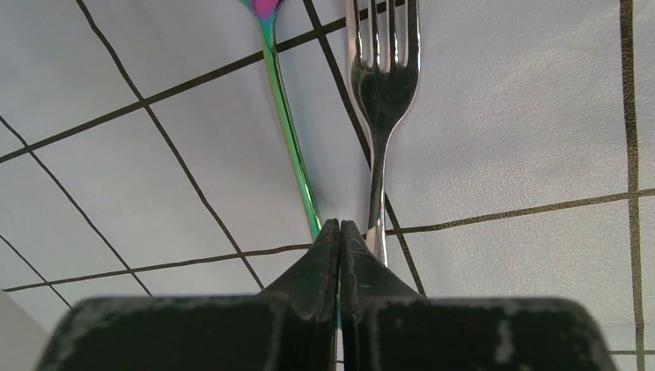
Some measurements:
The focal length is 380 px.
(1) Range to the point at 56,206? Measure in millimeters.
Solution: 213 millimeters
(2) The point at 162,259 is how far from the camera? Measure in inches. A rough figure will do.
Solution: 8 inches
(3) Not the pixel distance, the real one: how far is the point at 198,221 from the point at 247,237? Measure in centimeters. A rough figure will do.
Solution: 3 centimeters
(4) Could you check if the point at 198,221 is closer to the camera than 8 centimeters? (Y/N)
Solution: N
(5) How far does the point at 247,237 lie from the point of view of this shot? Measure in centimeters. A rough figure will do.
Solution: 18 centimeters
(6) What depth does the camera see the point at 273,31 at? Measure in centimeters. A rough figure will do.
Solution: 12 centimeters
